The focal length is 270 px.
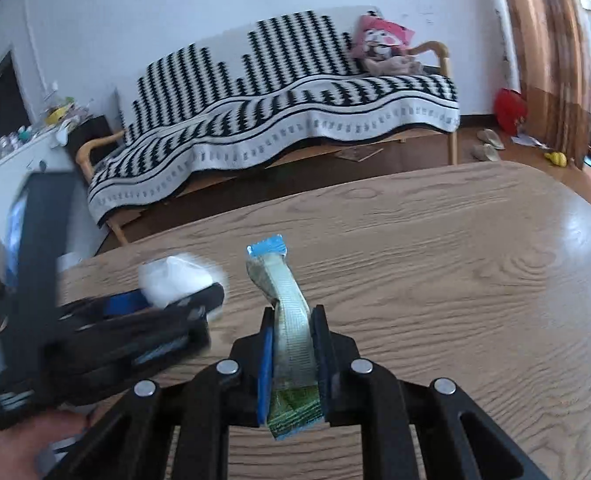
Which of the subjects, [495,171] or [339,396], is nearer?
[339,396]

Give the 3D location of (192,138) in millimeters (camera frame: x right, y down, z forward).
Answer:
(-372, -371, 885)

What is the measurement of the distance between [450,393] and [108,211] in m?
1.270

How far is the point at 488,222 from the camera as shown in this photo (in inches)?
9.25

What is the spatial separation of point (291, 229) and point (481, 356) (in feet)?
0.756

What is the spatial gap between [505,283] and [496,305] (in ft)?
0.089

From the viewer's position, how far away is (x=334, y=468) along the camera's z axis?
0.113 metres

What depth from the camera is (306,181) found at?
4.597 feet

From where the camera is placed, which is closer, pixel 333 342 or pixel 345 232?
pixel 333 342

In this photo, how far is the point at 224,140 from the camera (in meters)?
0.879

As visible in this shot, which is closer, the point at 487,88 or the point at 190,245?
the point at 190,245

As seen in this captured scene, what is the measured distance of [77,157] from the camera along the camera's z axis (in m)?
0.892

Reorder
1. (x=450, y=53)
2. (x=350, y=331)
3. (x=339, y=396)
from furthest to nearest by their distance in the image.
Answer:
1. (x=450, y=53)
2. (x=350, y=331)
3. (x=339, y=396)

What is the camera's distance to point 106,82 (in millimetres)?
1212

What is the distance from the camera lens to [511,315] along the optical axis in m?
0.153

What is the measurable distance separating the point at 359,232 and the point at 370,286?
0.241 feet

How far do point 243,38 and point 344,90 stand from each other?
763 millimetres

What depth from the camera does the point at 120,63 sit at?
45.75 inches

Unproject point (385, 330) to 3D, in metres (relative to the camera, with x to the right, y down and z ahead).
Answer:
(0.066, 0.066, 0.181)

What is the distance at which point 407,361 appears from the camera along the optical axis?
157 mm

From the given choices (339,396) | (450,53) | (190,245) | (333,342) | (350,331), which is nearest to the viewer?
(339,396)

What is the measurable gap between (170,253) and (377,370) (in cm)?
32.5

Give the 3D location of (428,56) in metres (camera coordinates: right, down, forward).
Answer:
(0.625, -0.878, 0.941)
